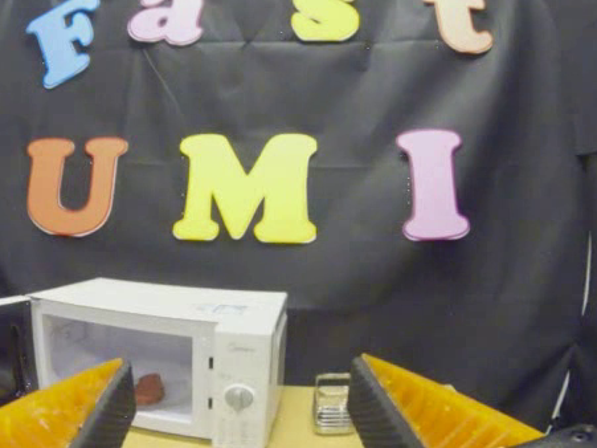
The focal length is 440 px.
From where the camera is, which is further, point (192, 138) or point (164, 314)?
point (192, 138)

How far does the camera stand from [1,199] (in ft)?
3.155

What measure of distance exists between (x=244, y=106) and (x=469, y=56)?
2.052ft

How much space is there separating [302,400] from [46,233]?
78.6cm

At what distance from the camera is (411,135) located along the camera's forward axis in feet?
3.225

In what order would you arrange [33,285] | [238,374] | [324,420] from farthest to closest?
[33,285] → [324,420] → [238,374]

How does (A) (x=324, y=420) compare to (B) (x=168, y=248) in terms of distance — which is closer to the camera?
(A) (x=324, y=420)

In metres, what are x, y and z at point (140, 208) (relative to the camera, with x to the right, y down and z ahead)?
(-0.384, -0.040, 0.985)

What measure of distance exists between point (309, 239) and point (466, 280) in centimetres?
40.6

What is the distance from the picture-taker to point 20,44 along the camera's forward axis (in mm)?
989

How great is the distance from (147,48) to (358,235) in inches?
30.98

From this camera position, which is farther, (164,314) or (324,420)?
(324,420)

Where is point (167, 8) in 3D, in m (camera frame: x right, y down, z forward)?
(-0.348, -0.688, 1.009)

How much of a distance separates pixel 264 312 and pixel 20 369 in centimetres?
40.3

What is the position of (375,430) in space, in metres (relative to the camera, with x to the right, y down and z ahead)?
(0.027, 0.074, 0.120)

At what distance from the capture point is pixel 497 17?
989 mm

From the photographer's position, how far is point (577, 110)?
2.995 ft

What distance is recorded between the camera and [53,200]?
97.2cm

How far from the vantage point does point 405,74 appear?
98.9cm

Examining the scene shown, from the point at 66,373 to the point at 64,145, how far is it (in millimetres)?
699

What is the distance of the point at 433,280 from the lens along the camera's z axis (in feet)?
3.204

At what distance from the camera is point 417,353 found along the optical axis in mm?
974

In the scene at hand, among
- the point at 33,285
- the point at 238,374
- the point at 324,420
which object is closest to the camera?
the point at 238,374
